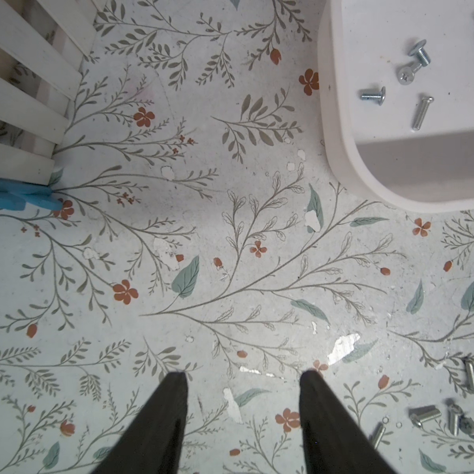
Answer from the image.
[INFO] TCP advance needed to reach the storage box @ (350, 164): 80 mm
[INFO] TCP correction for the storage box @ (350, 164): right 53 mm, then up 56 mm
